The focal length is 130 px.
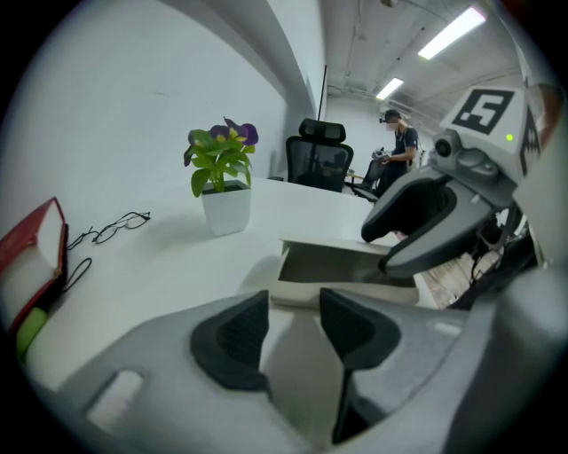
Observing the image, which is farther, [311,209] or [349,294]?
[311,209]

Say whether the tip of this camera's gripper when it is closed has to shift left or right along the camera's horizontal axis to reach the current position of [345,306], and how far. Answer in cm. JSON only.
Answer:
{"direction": "right", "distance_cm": 2.4}

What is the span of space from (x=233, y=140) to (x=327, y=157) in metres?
0.943

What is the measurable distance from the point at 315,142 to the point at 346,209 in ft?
2.600

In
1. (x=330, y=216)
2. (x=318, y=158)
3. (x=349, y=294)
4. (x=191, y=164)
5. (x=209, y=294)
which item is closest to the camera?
(x=349, y=294)

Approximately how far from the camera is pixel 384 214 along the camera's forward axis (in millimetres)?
125

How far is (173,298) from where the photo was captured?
0.099 meters

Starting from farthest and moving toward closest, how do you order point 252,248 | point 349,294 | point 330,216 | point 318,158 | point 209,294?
point 318,158, point 330,216, point 252,248, point 209,294, point 349,294

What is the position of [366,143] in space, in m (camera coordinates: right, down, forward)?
(2.177, -2.380, 3.108)

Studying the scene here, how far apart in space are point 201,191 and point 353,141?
167.76 inches

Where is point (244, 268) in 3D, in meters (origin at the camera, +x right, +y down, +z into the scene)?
(-0.051, 0.048, 0.148)

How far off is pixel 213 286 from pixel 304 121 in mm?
1112

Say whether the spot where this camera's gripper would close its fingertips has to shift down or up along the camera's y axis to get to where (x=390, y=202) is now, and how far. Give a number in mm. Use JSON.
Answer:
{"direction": "up", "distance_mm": 80}

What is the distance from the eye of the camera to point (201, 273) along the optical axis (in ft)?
0.430

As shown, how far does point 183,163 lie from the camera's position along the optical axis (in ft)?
1.115

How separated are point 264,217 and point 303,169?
82.8 cm

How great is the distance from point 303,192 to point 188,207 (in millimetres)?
324

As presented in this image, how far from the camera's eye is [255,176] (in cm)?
80.6

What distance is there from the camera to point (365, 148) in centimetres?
313.8

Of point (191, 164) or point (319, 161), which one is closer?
point (191, 164)

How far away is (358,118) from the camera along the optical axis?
288.9 cm

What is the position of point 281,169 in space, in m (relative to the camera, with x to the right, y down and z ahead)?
(-0.068, -0.559, 1.237)

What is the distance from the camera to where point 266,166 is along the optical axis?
91.5cm

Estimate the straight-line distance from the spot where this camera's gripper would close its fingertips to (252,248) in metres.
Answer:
0.092

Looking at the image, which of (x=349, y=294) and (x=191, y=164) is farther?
(x=191, y=164)

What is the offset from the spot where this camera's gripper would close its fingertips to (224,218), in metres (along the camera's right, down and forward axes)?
(-0.097, -0.066, 0.066)

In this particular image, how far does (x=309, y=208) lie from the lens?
0.316 metres
